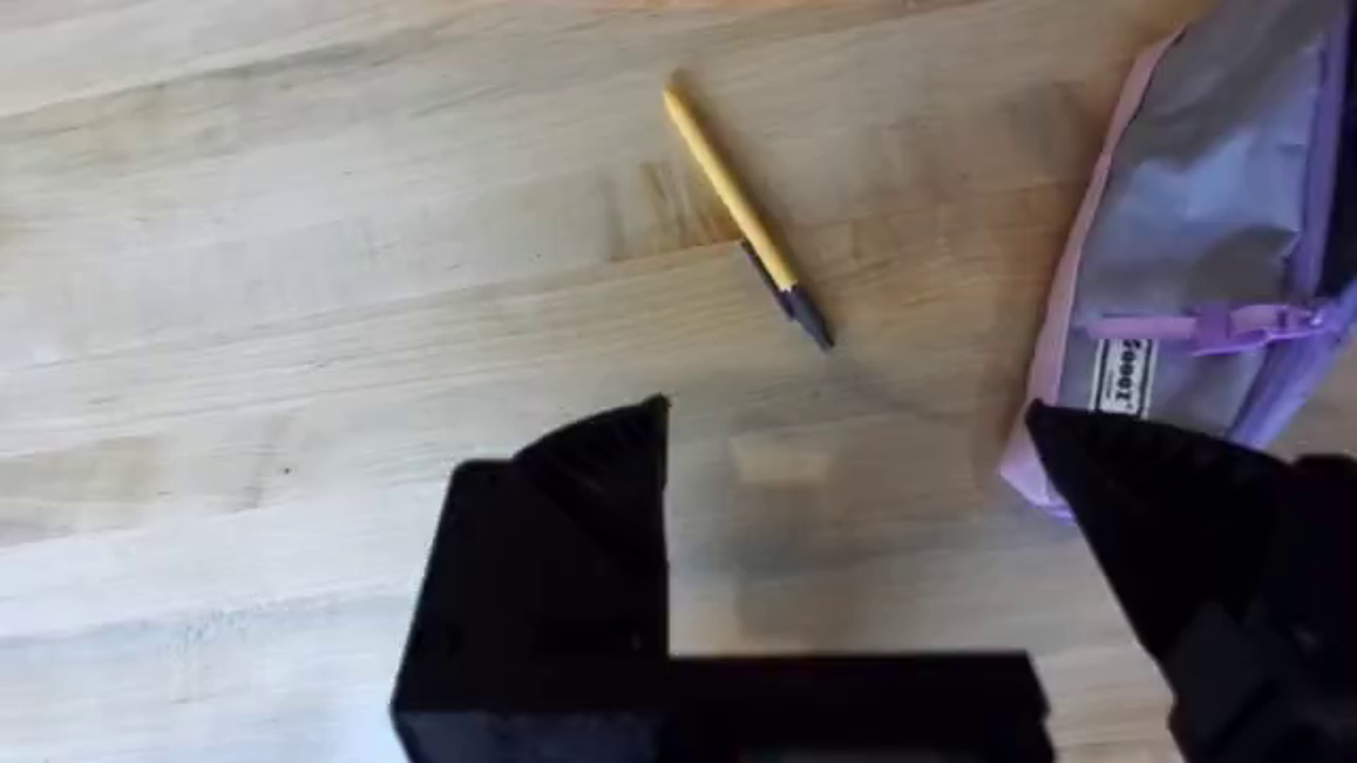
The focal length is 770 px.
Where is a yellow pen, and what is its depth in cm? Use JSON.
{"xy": [741, 208], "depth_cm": 36.2}
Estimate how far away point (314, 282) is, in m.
0.393
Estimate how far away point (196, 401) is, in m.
0.396
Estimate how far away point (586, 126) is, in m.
0.383
